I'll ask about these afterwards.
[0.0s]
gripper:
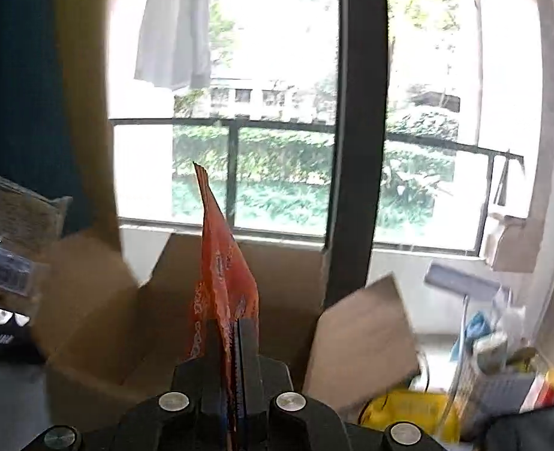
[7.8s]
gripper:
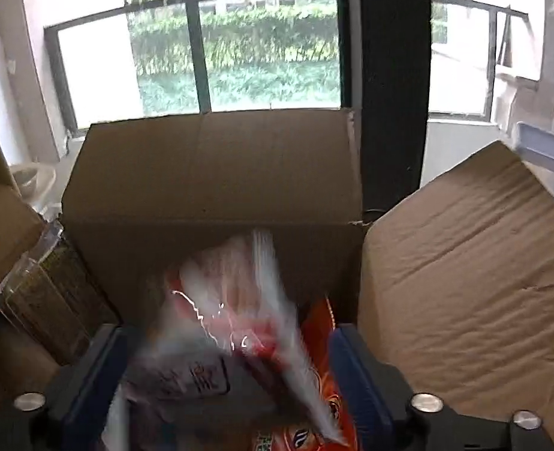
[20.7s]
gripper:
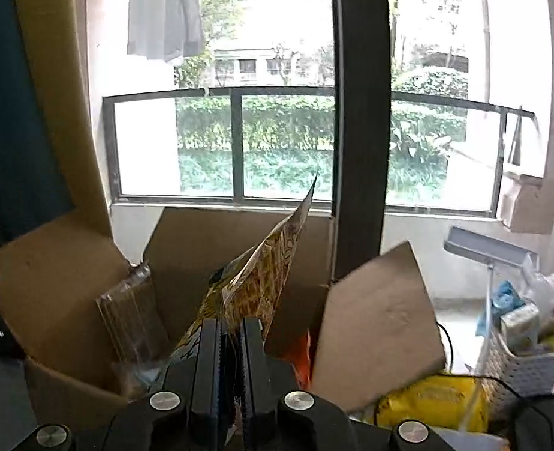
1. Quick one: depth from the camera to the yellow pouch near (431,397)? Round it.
34 centimeters
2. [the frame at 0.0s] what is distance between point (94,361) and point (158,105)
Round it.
176 centimeters
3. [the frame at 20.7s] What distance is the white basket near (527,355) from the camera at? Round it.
32 centimeters
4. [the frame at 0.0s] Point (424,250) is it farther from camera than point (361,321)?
Yes
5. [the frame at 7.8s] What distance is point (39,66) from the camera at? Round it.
140 centimeters
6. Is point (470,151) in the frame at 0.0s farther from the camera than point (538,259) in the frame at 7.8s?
Yes
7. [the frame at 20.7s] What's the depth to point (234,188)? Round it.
199 centimeters
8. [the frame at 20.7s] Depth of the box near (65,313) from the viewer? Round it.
36 centimeters
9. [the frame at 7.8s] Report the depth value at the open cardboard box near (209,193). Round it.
29 centimeters
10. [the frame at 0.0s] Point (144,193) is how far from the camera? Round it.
205 centimeters
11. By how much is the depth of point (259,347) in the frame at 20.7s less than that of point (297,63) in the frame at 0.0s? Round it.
169 centimeters
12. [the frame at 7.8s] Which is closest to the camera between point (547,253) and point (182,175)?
Point (547,253)
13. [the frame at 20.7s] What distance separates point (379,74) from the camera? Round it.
44 centimeters
